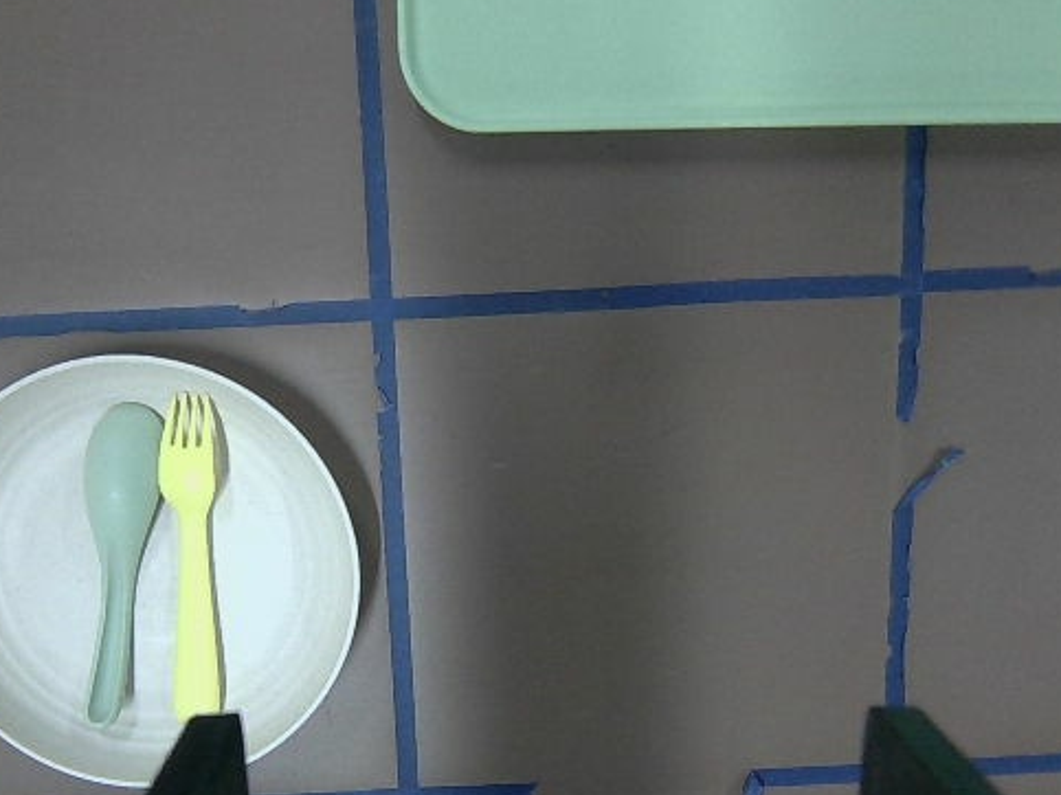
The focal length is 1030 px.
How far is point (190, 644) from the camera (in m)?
0.484
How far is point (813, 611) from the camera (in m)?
0.494
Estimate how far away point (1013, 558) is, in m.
0.491
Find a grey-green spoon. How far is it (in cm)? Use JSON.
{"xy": [119, 464], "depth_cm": 46.4}
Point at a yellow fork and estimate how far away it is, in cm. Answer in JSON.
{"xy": [187, 464], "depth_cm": 46.2}
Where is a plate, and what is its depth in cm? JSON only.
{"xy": [3, 541], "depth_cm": 48.0}
